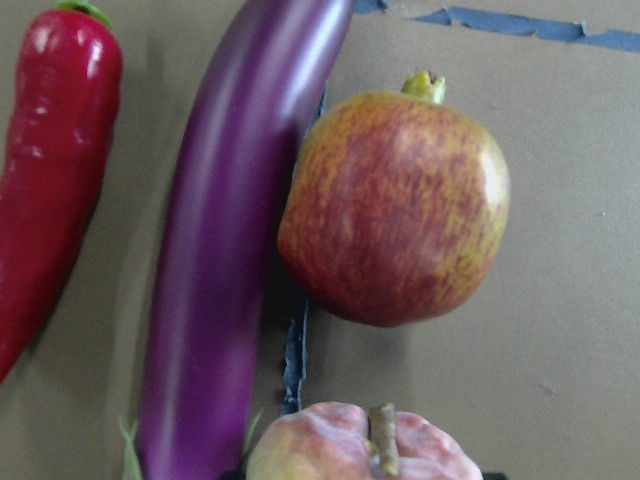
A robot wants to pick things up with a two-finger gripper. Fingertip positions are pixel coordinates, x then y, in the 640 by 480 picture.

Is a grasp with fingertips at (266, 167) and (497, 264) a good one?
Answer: Yes

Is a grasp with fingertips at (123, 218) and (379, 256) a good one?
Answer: No

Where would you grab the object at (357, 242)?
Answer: [[304, 106], [459, 329]]

